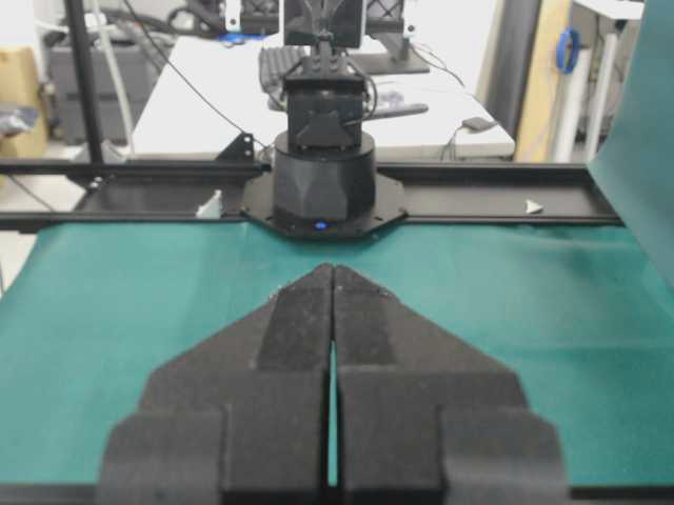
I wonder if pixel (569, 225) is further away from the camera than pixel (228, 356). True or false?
True.
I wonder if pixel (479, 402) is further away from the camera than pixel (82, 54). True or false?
False.
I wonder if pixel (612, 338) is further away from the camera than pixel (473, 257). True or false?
False.
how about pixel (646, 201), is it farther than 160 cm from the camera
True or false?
False.
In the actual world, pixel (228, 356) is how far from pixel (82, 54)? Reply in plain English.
Best guess: 91.7 cm.
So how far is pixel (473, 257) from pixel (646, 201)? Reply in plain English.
It's about 18.2 cm.
